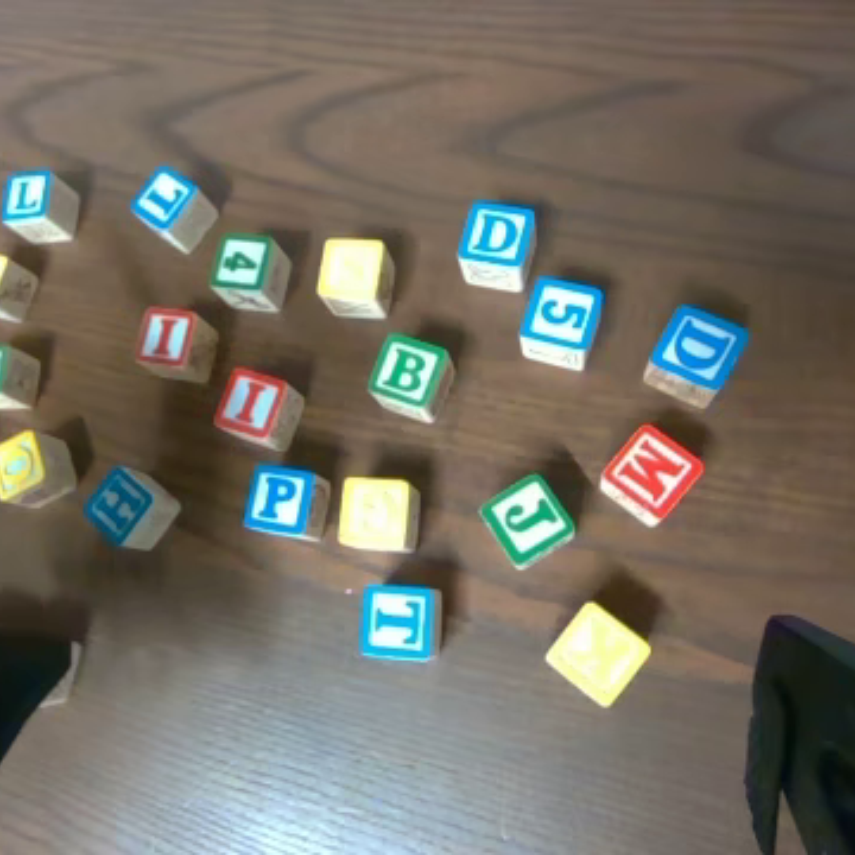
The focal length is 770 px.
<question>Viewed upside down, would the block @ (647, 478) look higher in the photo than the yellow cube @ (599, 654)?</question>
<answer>no</answer>
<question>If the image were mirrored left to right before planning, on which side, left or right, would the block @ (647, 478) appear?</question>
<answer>left</answer>
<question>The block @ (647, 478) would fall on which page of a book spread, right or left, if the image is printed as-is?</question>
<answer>right</answer>
